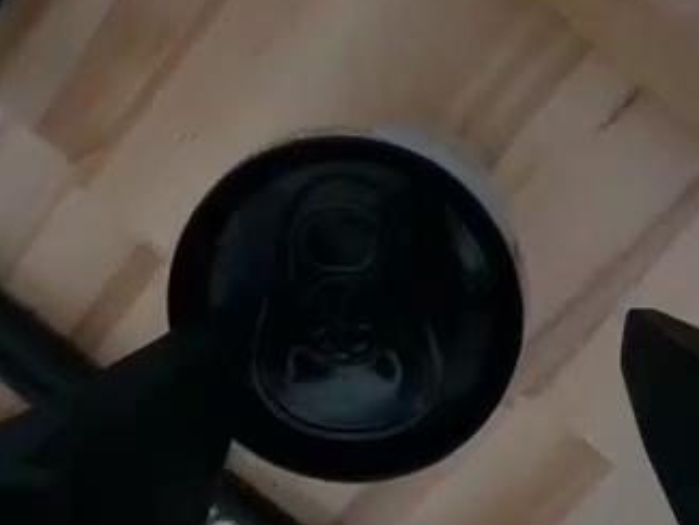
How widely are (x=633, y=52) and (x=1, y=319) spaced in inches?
9.79

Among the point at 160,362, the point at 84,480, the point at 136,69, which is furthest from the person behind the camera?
the point at 136,69

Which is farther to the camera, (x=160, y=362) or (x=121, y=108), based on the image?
(x=121, y=108)

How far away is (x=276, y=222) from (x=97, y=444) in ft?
0.132

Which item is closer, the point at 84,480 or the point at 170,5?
the point at 84,480

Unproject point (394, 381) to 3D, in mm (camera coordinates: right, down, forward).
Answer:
(6, 16, 97)

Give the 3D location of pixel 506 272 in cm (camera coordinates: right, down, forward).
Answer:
(2.1, 0.1, 9.4)

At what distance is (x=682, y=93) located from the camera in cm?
22.5

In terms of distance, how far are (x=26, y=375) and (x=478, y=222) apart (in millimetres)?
229

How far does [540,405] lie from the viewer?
0.848 ft

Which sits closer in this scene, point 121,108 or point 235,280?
point 235,280

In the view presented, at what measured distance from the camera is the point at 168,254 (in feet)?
0.875

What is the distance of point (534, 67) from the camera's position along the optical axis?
0.767ft

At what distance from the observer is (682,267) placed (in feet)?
0.793

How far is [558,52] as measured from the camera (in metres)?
0.232

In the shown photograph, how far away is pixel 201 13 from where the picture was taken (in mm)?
244

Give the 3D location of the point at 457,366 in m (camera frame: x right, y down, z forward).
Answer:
(0.015, 0.014, 0.096)

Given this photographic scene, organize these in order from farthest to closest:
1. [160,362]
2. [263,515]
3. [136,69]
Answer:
1. [263,515]
2. [136,69]
3. [160,362]

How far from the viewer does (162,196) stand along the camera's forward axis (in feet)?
0.858

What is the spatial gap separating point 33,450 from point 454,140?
0.201 m

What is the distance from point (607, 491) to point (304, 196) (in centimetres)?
22.0

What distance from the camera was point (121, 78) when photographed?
0.253m

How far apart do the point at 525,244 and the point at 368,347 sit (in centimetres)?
16.4
